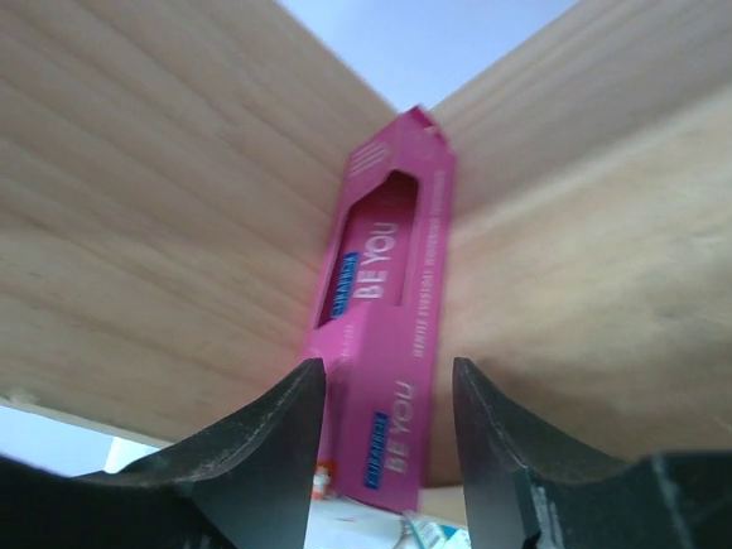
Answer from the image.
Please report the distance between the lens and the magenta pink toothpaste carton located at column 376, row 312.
16.4 cm
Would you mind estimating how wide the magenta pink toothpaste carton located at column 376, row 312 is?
4.5 cm
